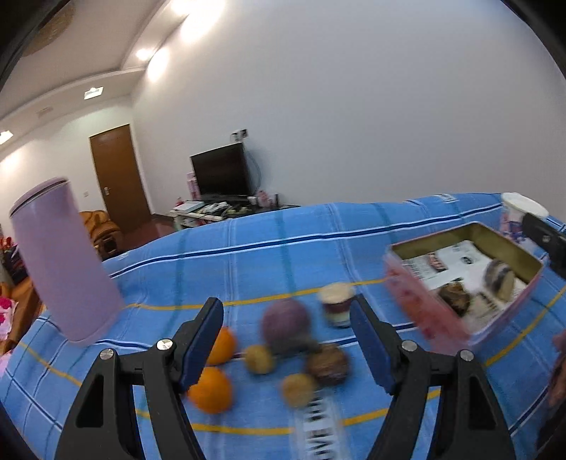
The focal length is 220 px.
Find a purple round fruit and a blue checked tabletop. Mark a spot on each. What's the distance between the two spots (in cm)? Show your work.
Purple round fruit: pixel (285, 324), depth ~ 16.5 cm
Blue checked tabletop: pixel (248, 262), depth ~ 29.3 cm
Offset in the image plane ~ 6.4 cm
Depth offset = 29.3 - 16.5 = 12.8 cm
Distance = sqrt(offset in the image plane**2 + depth offset**2) = sqrt(6.4**2 + 12.8**2) = 14.3 cm
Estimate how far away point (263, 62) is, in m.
1.20
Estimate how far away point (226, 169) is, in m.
1.75
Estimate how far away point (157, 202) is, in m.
3.58
